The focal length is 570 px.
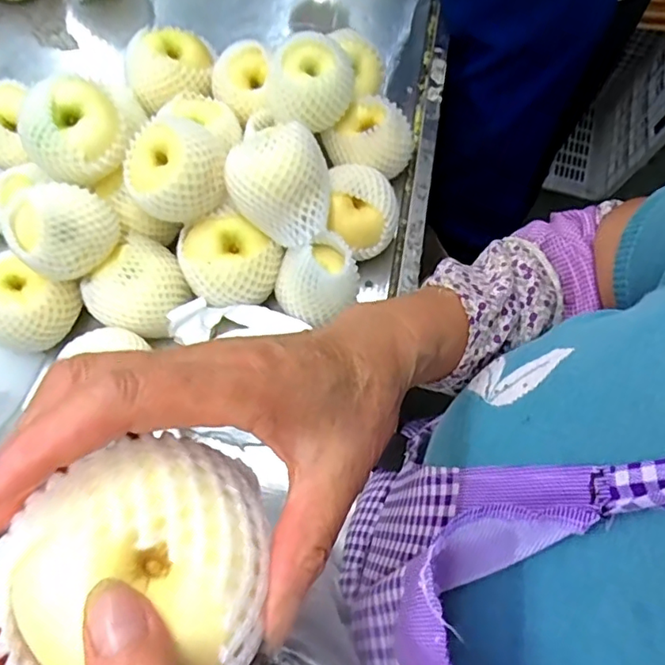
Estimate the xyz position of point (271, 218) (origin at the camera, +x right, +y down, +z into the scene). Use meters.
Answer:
(-0.055, -0.103, 0.508)

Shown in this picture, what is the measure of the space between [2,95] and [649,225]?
0.590m

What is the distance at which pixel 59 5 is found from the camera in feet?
2.360

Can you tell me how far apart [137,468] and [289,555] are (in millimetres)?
59

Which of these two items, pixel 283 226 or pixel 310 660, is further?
pixel 283 226

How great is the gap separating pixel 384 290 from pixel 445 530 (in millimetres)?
390

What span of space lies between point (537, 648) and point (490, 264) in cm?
19.9

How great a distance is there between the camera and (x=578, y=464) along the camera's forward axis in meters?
0.200

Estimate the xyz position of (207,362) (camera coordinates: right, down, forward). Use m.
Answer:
(-0.043, 0.010, 0.194)

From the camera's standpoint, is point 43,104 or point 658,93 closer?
point 43,104

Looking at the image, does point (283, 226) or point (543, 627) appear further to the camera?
point (283, 226)

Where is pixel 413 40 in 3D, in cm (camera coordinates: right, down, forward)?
(10.6, -38.1, 73.9)

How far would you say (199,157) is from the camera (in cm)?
49.4

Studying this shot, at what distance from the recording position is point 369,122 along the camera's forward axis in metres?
0.597

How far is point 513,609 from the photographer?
0.209 m

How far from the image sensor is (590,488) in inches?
7.52

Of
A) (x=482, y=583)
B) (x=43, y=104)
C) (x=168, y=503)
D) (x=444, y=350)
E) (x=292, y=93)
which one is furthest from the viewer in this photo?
(x=292, y=93)

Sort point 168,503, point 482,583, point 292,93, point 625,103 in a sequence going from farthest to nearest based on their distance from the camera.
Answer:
point 625,103
point 292,93
point 482,583
point 168,503

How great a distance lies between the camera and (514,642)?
0.205 m

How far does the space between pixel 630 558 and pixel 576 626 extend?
3.1cm

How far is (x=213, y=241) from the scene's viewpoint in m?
0.533

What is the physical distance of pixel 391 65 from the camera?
0.702m
